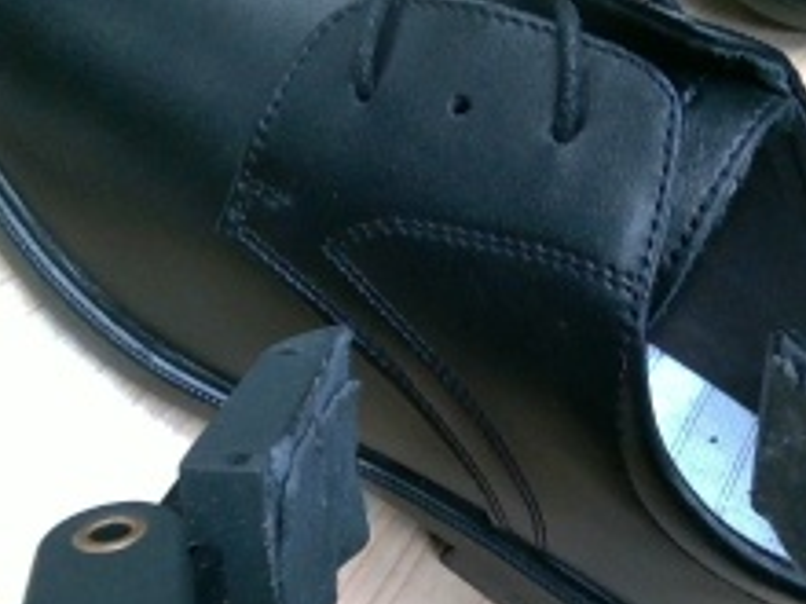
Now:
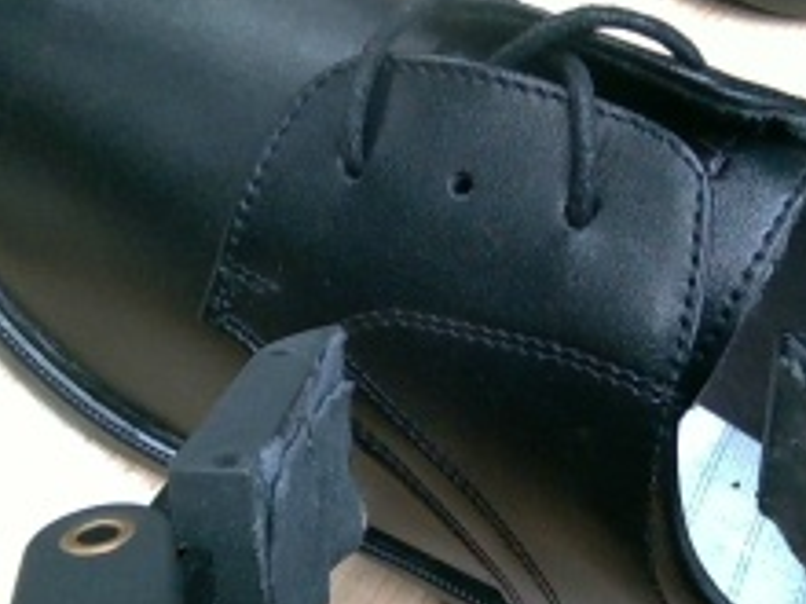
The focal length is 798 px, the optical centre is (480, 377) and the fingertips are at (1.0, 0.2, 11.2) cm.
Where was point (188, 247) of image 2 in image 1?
[210, 165]
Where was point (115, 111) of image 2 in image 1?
[148, 45]
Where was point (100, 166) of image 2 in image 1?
[133, 94]
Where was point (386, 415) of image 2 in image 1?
[383, 318]
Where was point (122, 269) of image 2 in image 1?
[148, 188]
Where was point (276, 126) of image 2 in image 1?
[295, 57]
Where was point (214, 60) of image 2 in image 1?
[242, 1]
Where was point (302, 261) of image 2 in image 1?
[313, 177]
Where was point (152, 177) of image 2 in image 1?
[180, 102]
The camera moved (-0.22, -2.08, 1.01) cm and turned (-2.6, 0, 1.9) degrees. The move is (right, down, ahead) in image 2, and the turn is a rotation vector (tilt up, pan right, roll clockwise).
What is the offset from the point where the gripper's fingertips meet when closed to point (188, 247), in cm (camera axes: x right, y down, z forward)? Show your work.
In image 1: (210, 165)
Lens distortion: small
Without the rotation = (210, 165) rotated by (2.6, 0, -1.9) degrees = (199, 135)
Parallax in y = 135 - 247 = -112 px
Pixels from centre = 135 - 377 = -242 px
Depth = (focal length × move down - pixels from centre × move ahead) / parallax = (798 × (-2.08) - (-242) × 1.01) / (-112) = (-1659.84 - (-244.42)) / (-112) = -1415.42 / (-112) = 12.6 cm
Right of the camera = (x - centre x) × depth / focal length = (188 - 480) × 12.6 / 798 = -4.6 cm
Down from the camera = (y - centre y) × depth / focal length = (247 - 377) × 12.6 / 798 = -2.1 cm
From the fingertips = (right, down, depth) - fingertips = (-4.6, -2.1, 12.6) - (1.0, 0.2, 11.2) = (-5.6, -2.3, 1.4) cm
Is that point where the fingertips would close? no
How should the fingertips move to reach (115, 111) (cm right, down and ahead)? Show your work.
In image 1: (148, 45)
Lens distortion: small
Without the rotation = (148, 45) rotated by (2.6, 0, -1.9) degrees = (130, 13)
Parallax in y = 13 - 111 = -98 px
Pixels from centre = 13 - 377 = -364 px
Depth = (focal length × move down - pixels from centre × move ahead) / parallax = (798 × (-2.08) - (-364) × 1.01) / (-98) = (-1659.84 - (-367.64)) / (-98) = -1292.2 / (-98) = 13.2 cm
Right of the camera = (x - centre x) × depth / focal length = (115 - 480) × 13.2 / 798 = -6.0 cm
Down from the camera = (y - centre y) × depth / focal length = (111 - 377) × 13.2 / 798 = -4.4 cm
From the fingertips = (right, down, depth) - fingertips = (-6.0, -4.4, 13.2) - (1.0, 0.2, 11.2) = (-7.0, -4.6, 2.0) cm
Is that point where the fingertips would close? no
